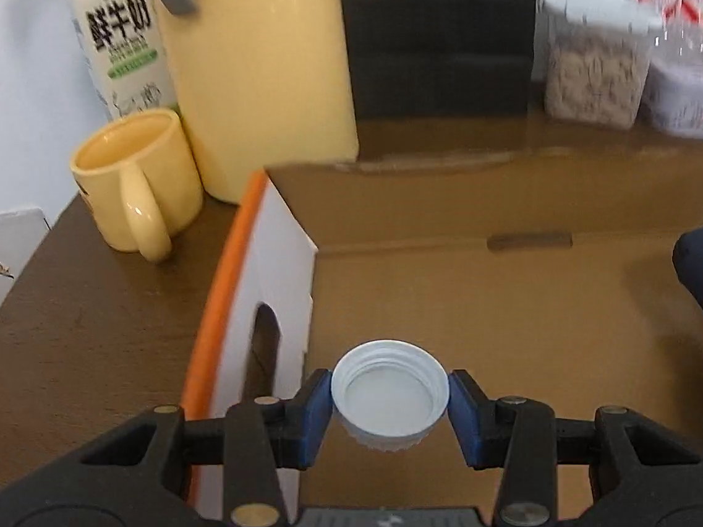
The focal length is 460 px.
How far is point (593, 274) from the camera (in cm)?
27.2
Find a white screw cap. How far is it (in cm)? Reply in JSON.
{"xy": [390, 391], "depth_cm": 13.1}
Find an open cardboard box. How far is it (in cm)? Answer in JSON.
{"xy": [518, 286], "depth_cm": 27.0}
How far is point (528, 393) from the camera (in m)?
0.219
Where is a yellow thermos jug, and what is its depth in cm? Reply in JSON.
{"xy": [252, 20], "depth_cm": 25.5}
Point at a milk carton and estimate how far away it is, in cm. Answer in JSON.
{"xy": [113, 27], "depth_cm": 31.7}
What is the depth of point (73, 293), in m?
0.292
